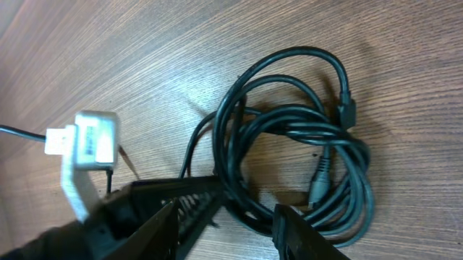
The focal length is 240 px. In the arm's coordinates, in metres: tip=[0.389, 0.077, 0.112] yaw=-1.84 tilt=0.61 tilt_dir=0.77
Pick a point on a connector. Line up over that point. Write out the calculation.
Connector: pixel (320, 183)
Going straight down, the gripper lands at: (304, 154)
Gap right in the picture ≈ 0.016 m
Gap up in the picture ≈ -0.018 m
Picture right, in the arm's axes = (cos(yaw), sin(yaw)) = (cos(-1.84), sin(-1.84)) = (-0.266, -0.964)
Picture up, in the arm's axes = (-sin(yaw), cos(yaw)) = (0.964, -0.266)
Move = gap right * picture right + gap up * picture up = 0.016 * (-0.266, -0.964) + (-0.018) * (0.964, -0.266) = (-0.022, -0.011) m
Target = tip + move = (0.389, 0.077) + (-0.022, -0.011) = (0.367, 0.066) m
Length of the move = sqrt((-0.022)^2 + (-0.011)^2) = 0.025 m
Lined up to begin with (within 0.02 m)? 0.025 >= 0.02, so no
